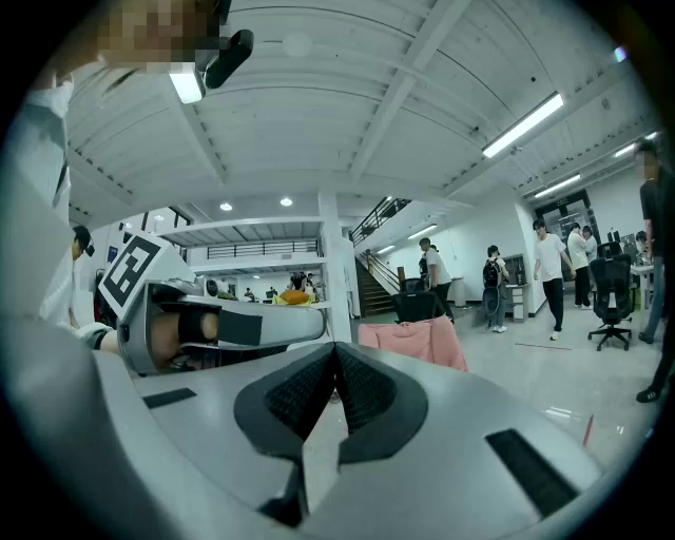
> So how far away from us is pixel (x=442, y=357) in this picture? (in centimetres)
That's 79.4 centimetres.
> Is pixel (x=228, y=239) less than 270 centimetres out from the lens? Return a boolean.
True
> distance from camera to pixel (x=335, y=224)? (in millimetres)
It's 2173 millimetres away.
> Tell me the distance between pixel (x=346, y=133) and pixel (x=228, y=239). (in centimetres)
approx 204.1 centimetres
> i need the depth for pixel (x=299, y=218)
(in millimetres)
Estimated at 1557 millimetres.
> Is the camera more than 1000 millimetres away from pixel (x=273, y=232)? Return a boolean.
True
